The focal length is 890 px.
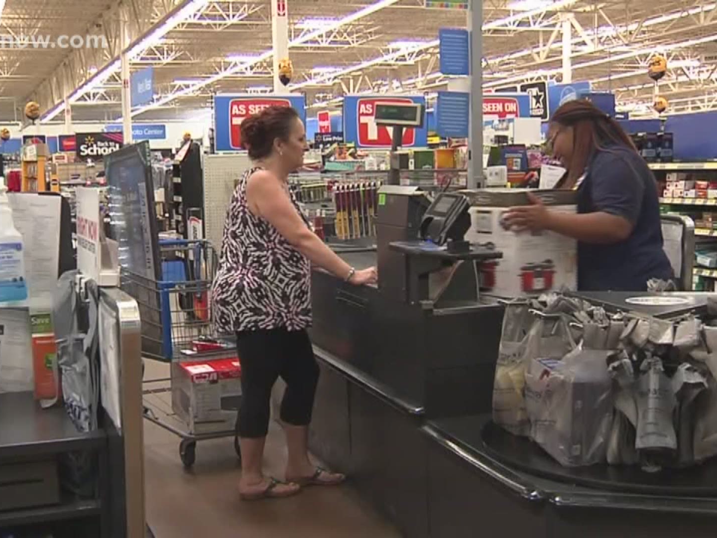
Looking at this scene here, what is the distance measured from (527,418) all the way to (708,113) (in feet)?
21.6

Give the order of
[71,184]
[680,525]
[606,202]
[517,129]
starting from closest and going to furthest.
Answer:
[680,525] → [606,202] → [517,129] → [71,184]

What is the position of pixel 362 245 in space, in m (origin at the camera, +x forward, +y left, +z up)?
(4.79, -0.02, 0.13)

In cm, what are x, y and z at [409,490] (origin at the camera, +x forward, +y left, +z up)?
(321, -18, -80)

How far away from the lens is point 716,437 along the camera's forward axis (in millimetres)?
2291

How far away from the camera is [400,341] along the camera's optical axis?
3.14 meters

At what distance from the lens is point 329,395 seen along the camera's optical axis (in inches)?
163

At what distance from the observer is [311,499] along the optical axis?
387 cm

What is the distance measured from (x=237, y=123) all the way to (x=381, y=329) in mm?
6002

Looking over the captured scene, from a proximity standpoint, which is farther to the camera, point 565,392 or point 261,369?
point 261,369

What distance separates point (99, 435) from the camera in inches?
81.1

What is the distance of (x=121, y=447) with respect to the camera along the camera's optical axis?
194 cm

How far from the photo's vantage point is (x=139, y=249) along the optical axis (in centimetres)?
419

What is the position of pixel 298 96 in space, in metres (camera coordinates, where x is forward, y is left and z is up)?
(9.43, 0.63, 1.83)

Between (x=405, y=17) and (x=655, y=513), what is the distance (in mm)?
18363

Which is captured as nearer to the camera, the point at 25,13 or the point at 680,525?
the point at 680,525

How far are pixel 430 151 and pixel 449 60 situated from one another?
102cm

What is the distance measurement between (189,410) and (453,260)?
208 cm

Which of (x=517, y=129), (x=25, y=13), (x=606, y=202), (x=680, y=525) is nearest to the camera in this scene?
(x=680, y=525)

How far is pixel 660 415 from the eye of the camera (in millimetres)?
2223

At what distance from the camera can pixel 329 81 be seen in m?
28.3

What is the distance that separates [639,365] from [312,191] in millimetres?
3752

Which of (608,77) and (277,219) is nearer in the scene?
(277,219)
